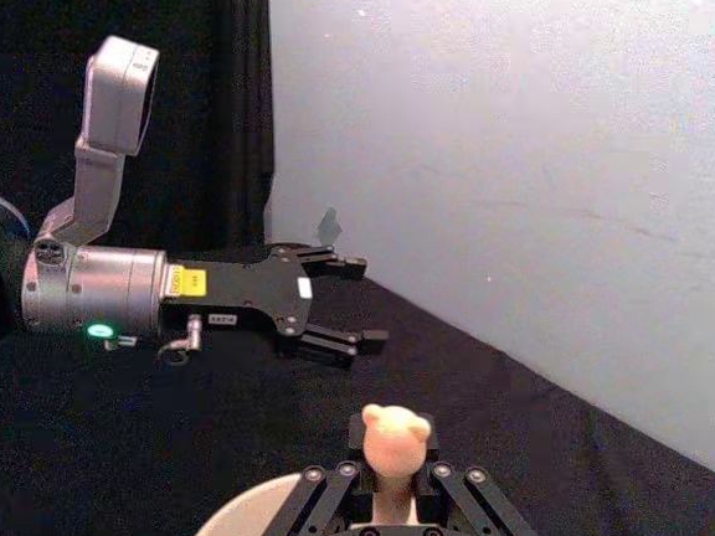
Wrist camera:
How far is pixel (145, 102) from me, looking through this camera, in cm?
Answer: 22.8
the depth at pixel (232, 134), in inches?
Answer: 35.1
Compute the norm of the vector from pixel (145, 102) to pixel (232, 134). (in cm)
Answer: 69.7
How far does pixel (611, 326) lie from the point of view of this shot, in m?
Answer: 0.453
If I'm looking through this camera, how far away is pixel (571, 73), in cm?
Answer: 45.0
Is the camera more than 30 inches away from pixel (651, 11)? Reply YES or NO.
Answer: NO
